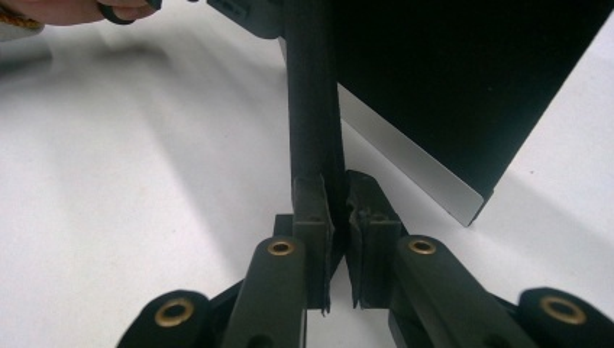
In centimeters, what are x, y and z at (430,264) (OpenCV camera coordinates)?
(2.5, 1.9, 6.4)

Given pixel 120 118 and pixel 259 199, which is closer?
pixel 259 199

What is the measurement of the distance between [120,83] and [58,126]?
0.049 meters

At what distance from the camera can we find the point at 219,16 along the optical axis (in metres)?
0.276

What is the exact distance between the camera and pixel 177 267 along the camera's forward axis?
0.140 m

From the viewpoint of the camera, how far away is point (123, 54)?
0.805 feet

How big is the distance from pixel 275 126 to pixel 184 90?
0.075m

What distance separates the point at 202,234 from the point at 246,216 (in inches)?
0.88

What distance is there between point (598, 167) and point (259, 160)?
0.584 feet

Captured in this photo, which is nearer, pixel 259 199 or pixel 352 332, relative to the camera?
pixel 352 332

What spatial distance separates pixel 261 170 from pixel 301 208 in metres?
0.093

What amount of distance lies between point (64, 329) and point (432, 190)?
6.67 inches

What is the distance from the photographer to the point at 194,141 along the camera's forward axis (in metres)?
0.186

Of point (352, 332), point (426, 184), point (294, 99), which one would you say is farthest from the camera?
point (426, 184)

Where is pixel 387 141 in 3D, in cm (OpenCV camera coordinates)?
(4.2, -1.7, 16.3)

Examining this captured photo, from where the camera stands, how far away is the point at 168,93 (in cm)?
21.4

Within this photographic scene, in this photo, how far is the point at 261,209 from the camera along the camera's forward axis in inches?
6.14

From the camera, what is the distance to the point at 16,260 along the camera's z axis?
14.4 cm

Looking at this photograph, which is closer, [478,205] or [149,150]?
[478,205]

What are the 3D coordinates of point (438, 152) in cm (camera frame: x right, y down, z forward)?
(5.7, -0.9, 13.5)

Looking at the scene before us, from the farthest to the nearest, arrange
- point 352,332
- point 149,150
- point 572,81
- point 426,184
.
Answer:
point 572,81 → point 149,150 → point 426,184 → point 352,332

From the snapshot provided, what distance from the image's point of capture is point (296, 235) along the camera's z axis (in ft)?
0.248

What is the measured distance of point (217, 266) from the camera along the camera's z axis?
0.458ft
